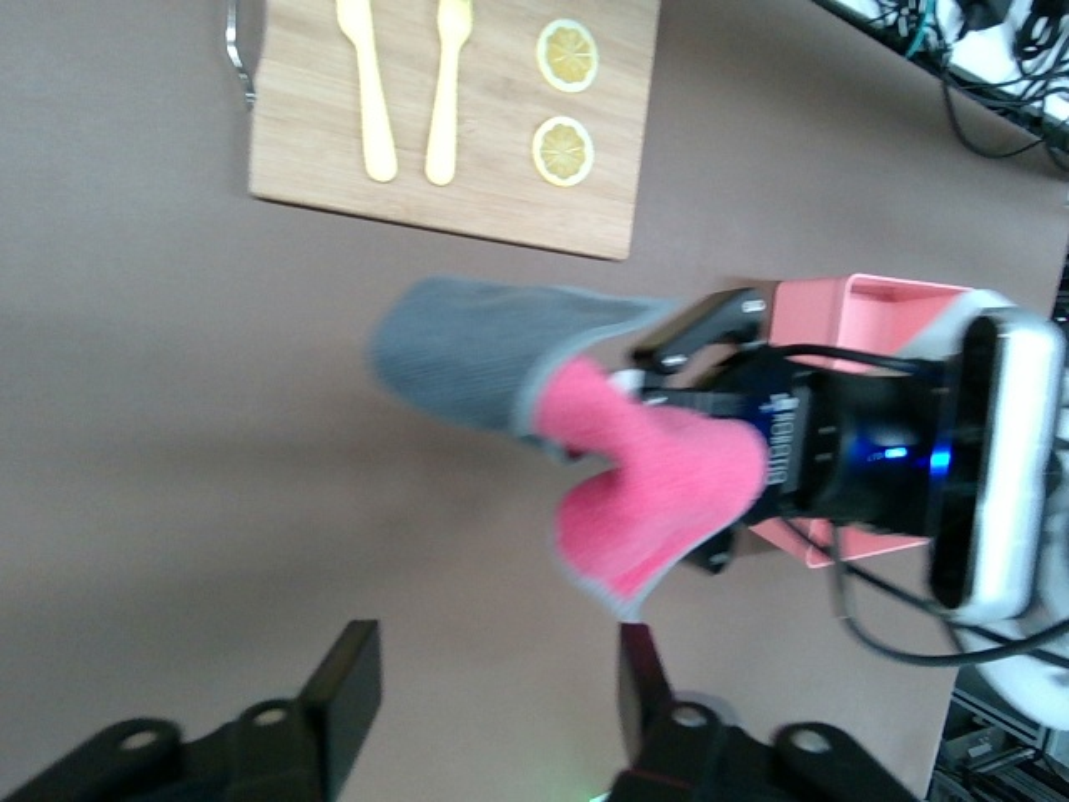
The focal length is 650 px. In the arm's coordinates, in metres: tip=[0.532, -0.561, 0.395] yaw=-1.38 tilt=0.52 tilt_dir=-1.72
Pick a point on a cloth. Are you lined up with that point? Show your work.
Cloth: pixel (653, 490)
Where the gripper would land: (284, 381)
Error right in the picture ≈ 0.073 m
Error up in the picture ≈ 0.018 m (measured in the arm's xy plane; from this camera angle, the point appears below the landing spot)
Picture right, in the arm's axes = (cos(yaw), sin(yaw)) = (cos(-1.38), sin(-1.38)) = (0.190, -0.982)
Picture up, in the arm's axes = (-sin(yaw), cos(yaw)) = (0.982, 0.190)
Move = error right · picture right + error up · picture up = 0.073 · (0.190, -0.982) + 0.018 · (0.982, 0.190) = (0.032, -0.068) m
Goal = tip + move = (0.532, -0.561) + (0.032, -0.068) = (0.564, -0.629) m
Length of the move = √(0.032² + (-0.068)²) = 0.075 m
Lined up (within 0.02 m)? 0.075 ≥ 0.02, so no
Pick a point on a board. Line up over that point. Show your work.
Board: pixel (486, 169)
Where the gripper would land: (284, 381)
Error right in the picture ≈ 0.166 m
Error up in the picture ≈ 0.155 m
Picture right, in the arm's axes = (cos(yaw), sin(yaw)) = (cos(-1.38), sin(-1.38)) = (0.190, -0.982)
Picture up, in the arm's axes = (-sin(yaw), cos(yaw)) = (0.982, 0.190)
Move = error right · picture right + error up · picture up = 0.166 · (0.190, -0.982) + 0.155 · (0.982, 0.190) = (0.184, -0.134) m
Goal = tip + move = (0.532, -0.561) + (0.184, -0.134) = (0.716, -0.695) m
Length of the move = √(0.184² + (-0.134)²) = 0.228 m
Lined up already (within 0.02 m)? 0.228 ≥ 0.02, so no
